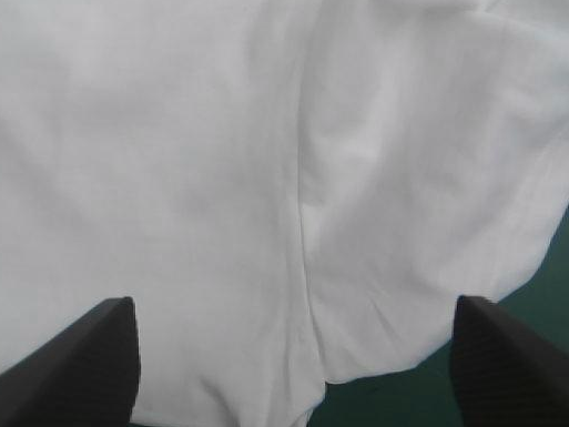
- distance from camera to point x=152, y=323: 23.3 centimeters
- point x=40, y=89 camera range: 21.8 centimeters
- proximity winner point x=163, y=382 vs point x=33, y=380: Point x=33, y=380
- point x=151, y=226 camera distance: 22.3 centimeters
- point x=281, y=254 depth: 22.0 centimeters
- point x=281, y=254 to point x=152, y=323 straight line: 6.3 centimeters
- distance camera to point x=36, y=19: 21.3 centimeters
- straight-line distance point x=40, y=89 to point x=36, y=19: 2.7 centimeters
